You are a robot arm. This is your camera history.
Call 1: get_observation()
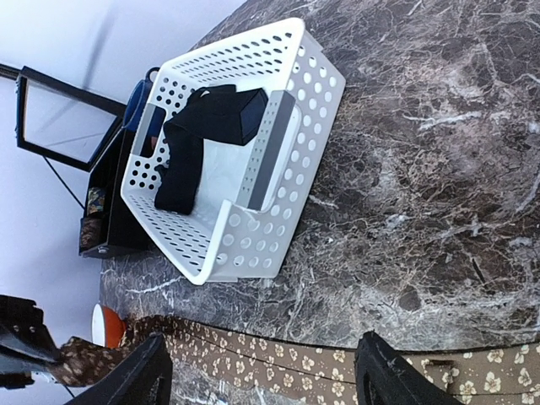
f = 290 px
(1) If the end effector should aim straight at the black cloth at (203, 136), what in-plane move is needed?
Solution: left by 3.1 inches and up by 0.2 inches
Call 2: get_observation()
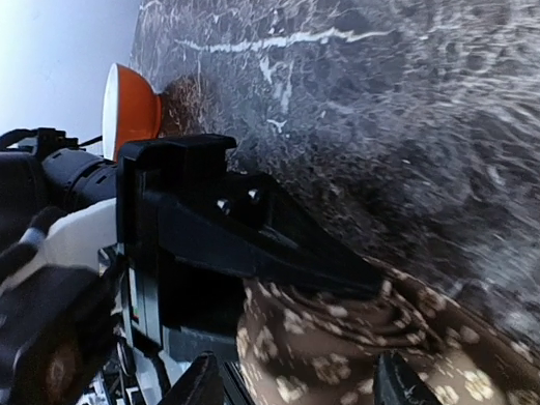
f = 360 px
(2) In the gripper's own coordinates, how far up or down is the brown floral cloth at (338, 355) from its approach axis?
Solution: up by 0.1 inches
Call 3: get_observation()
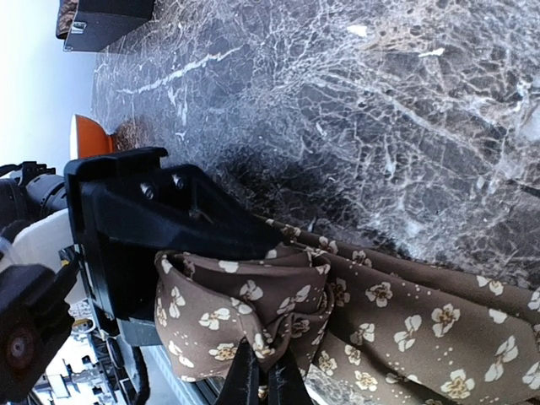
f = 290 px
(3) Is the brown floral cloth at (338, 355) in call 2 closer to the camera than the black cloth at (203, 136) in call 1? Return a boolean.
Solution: true
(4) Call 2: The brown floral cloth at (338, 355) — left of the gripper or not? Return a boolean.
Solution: false
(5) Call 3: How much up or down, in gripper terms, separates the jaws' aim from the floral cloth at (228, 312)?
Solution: up by 0.8 inches
